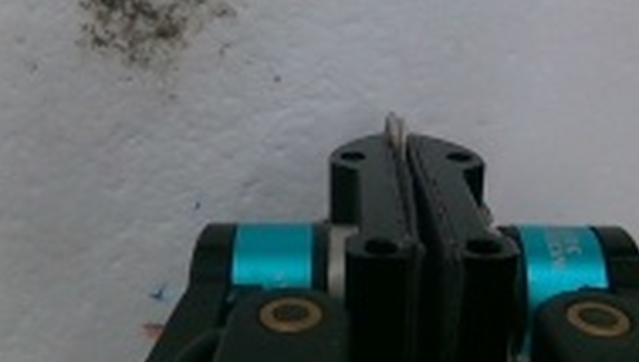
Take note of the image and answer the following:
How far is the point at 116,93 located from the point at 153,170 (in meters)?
0.014

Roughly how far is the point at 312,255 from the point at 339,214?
1.4cm

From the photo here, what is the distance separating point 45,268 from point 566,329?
8.4 cm

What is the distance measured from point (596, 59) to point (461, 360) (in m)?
0.064

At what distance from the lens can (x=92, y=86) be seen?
115mm

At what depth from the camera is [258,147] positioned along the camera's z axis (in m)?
0.118

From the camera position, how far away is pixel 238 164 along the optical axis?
11.8 cm

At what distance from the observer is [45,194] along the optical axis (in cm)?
11.7

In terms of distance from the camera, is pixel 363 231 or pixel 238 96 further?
pixel 238 96

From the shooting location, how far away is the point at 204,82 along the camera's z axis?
0.116 meters

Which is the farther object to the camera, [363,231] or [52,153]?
[52,153]

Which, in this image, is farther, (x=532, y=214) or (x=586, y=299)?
(x=532, y=214)

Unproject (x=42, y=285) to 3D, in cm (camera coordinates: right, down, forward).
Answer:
(-4.5, 1.7, 11.9)

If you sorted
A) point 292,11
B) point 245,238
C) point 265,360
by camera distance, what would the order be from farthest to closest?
1. point 292,11
2. point 245,238
3. point 265,360

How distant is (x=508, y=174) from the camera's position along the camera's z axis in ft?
0.399

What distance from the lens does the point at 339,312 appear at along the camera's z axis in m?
0.073

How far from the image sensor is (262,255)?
0.282 ft

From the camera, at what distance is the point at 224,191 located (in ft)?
0.390

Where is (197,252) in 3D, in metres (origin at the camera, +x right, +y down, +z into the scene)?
(-0.014, 0.008, 0.087)

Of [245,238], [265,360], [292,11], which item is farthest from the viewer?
[292,11]

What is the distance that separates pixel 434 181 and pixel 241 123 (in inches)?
1.55

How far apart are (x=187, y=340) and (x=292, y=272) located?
1.5 cm

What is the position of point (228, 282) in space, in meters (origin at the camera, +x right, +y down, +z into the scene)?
(-0.010, 0.012, 0.085)
